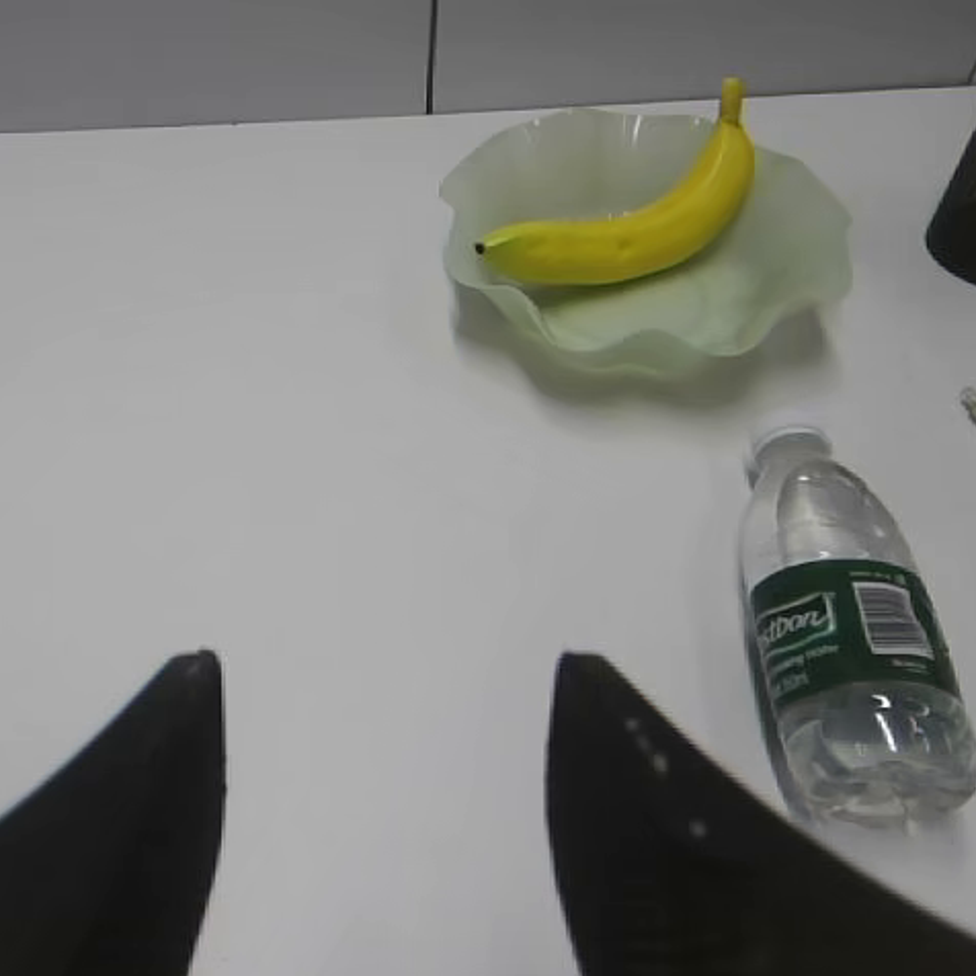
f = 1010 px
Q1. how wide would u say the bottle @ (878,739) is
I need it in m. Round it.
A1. 0.06m.

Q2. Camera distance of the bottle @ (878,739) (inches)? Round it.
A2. 13in.

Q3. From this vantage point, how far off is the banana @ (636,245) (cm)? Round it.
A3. 55cm.

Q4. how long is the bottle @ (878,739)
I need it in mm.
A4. 163mm.

